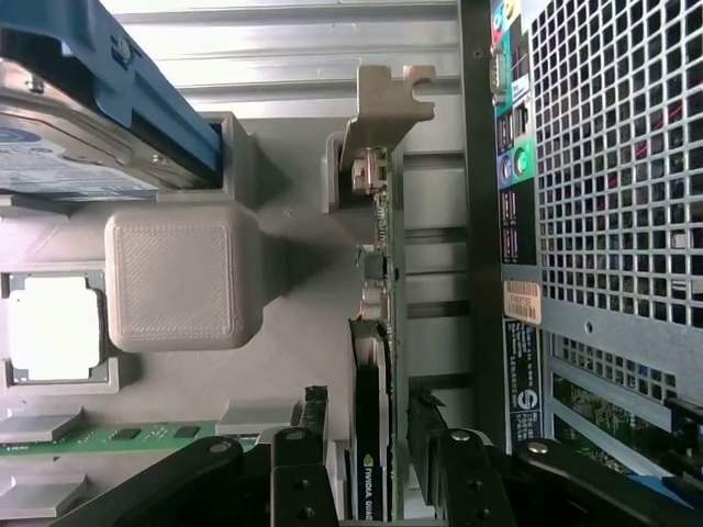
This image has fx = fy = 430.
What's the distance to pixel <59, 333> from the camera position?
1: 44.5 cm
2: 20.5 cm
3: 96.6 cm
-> 2
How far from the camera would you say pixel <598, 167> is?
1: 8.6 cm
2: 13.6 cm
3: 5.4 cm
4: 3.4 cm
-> 2
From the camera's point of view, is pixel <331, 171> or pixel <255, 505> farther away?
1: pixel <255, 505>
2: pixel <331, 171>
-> 2
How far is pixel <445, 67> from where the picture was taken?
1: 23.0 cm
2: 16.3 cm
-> 1
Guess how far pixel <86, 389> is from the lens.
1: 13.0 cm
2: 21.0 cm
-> 2
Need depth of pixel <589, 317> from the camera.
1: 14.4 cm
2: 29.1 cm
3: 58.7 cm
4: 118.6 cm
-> 1
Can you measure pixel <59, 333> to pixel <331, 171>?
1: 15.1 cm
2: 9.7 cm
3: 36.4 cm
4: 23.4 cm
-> 1
